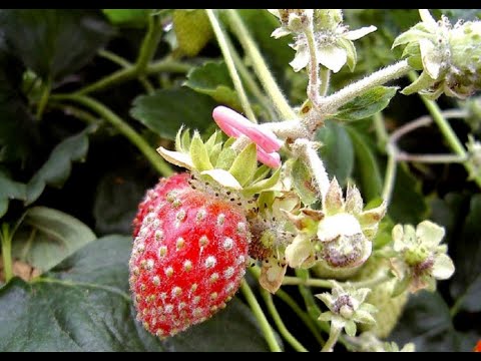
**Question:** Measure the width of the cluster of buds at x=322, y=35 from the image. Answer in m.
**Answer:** 0.021 m

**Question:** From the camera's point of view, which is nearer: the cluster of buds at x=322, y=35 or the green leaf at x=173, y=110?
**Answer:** the cluster of buds

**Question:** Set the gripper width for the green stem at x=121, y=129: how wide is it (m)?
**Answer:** 0.003 m

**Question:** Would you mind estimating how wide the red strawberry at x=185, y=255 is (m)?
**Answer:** 0.025 m

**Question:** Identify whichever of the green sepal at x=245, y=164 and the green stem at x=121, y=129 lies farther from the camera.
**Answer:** the green stem

